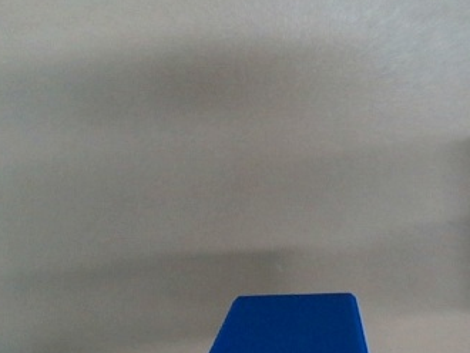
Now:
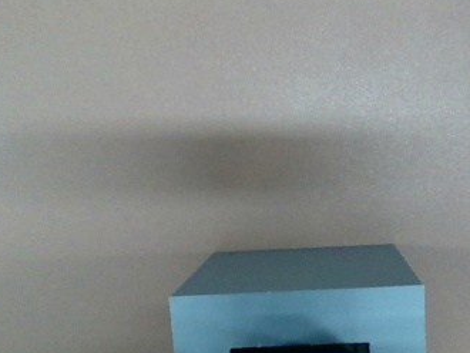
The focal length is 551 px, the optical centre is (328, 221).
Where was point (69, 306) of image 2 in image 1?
[361, 200]
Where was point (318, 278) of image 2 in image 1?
out of view
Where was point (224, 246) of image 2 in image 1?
out of view
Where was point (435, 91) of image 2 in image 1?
out of view
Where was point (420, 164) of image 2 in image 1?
out of view
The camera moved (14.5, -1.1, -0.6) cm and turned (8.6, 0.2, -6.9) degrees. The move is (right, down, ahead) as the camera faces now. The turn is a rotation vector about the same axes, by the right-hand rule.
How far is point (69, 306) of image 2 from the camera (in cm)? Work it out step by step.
In image 1: (361, 200)
Lens distortion: small
Without the rotation = (361, 200) rotated by (-8.6, -0.2, 6.9) degrees = (357, 287)
Disparity in x = 357 - 69 = 288 px
Pixels from centre = 357 - 328 = 29 px
Depth = (focal length × move right - pixels from centre × move ahead) / disparity = (551 × 14.5 - 29 × (-0.6)) / 288 = (7989.5 - (-17.4)) / 288 = 8006.9 / 288 = 27.8 cm
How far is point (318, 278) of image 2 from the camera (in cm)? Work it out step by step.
In image 1: out of view, so can't triangulate
Estimated depth ≈ 21.6 cm
